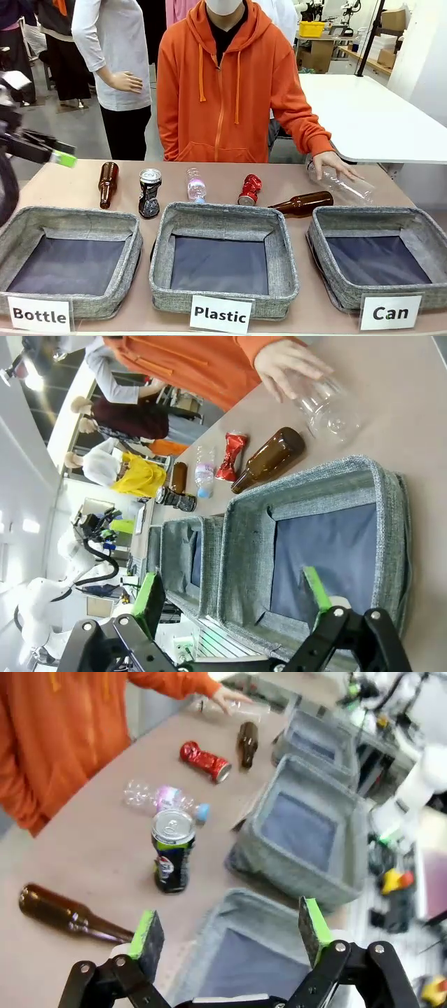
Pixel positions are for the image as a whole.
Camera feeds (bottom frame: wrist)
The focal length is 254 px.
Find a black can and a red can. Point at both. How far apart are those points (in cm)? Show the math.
Black can: at (173, 850), depth ≈ 31.6 cm
Red can: at (204, 762), depth ≈ 55.4 cm
Difference in the image plane ≈ 19.4 cm
Depth difference = 55.4 - 31.6 = 23.8 cm
Distance = √(difference in the image plane² + depth difference²) = √(19.4² + 23.8²) = 30.7 cm
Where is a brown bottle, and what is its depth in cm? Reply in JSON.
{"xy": [66, 913], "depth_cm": 29.8}
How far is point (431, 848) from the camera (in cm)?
72.6
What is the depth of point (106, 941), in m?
0.331
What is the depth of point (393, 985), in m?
0.064
